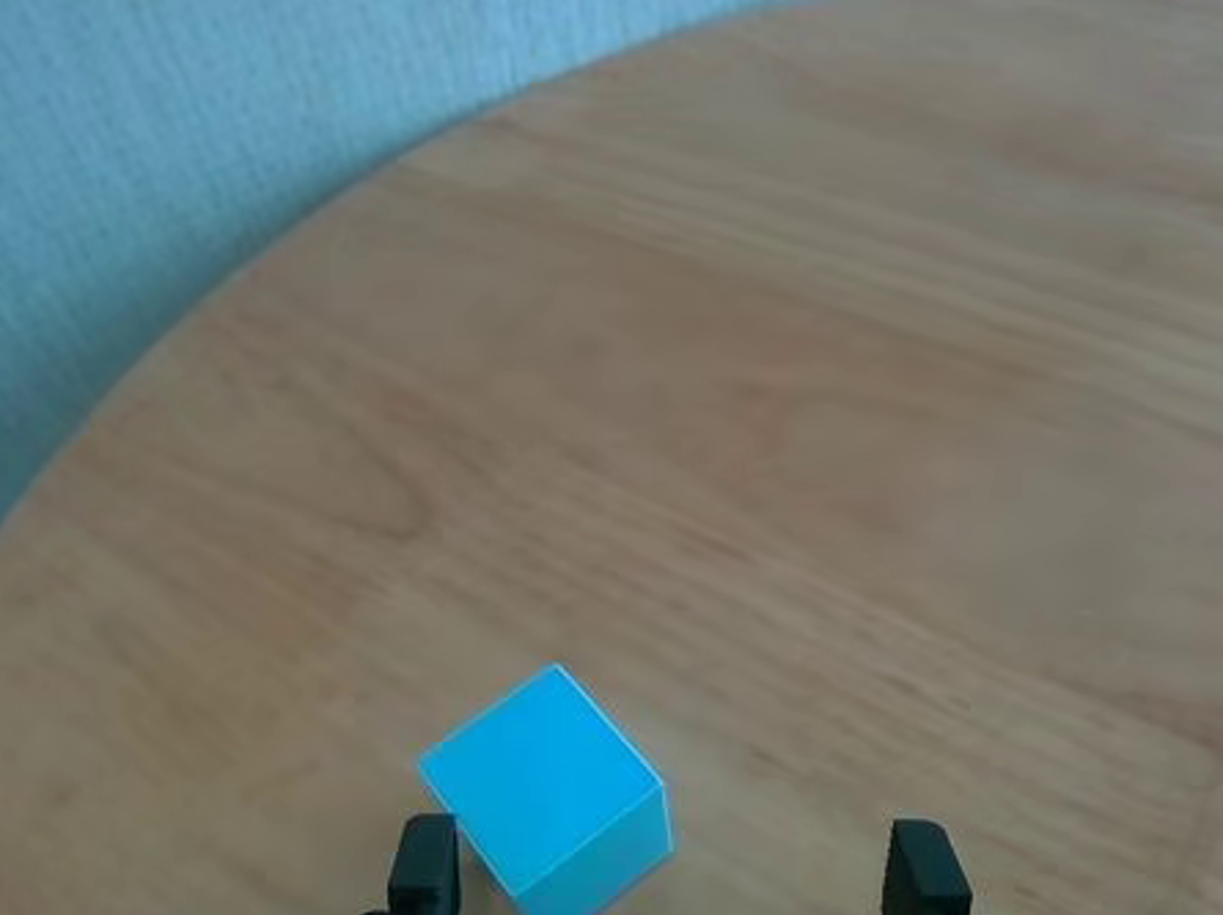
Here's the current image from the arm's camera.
Judging by the image, how wide do you think the blue block is? Reply in plain English.
About 30 millimeters.
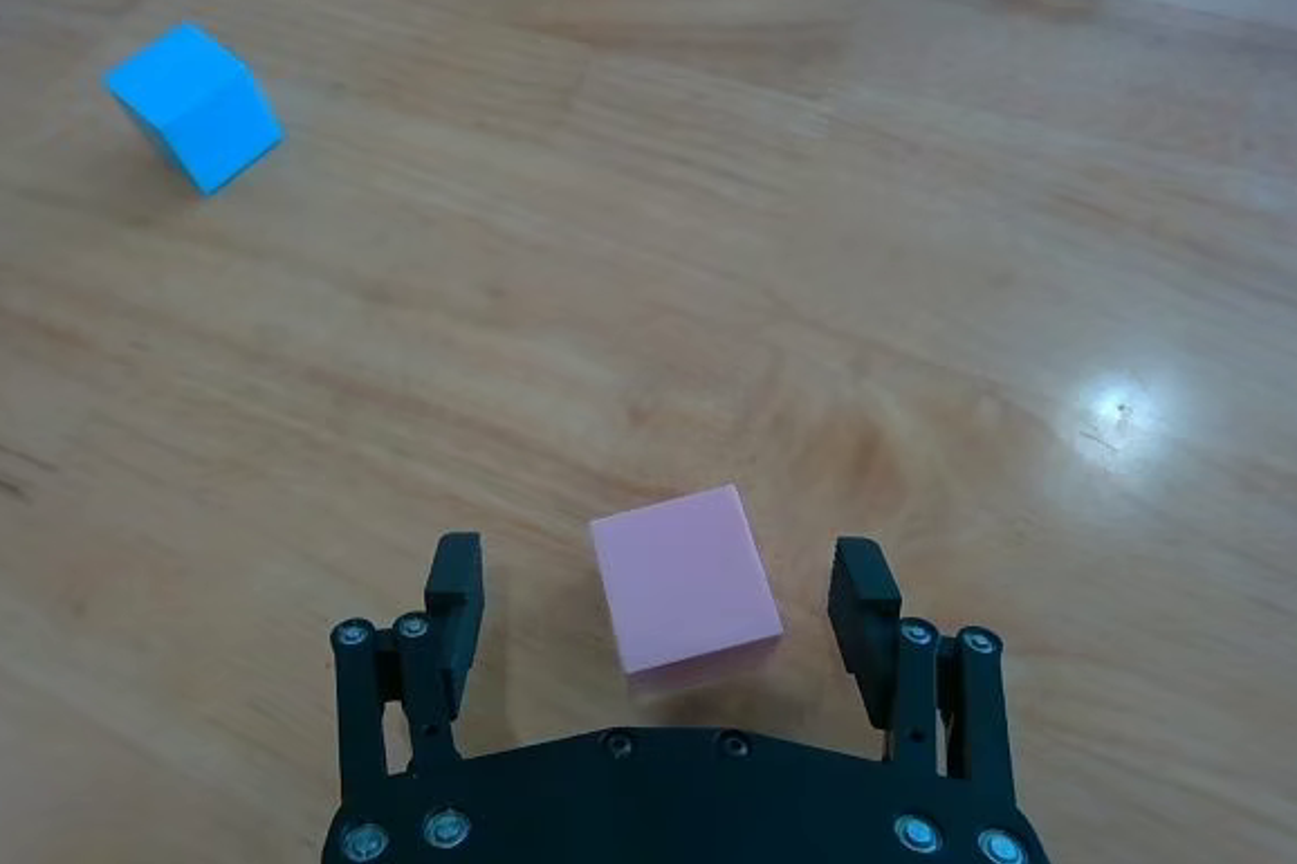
Judging by the image, how wide do you think the pink block is? Reply in plain English.
About 29 millimeters.
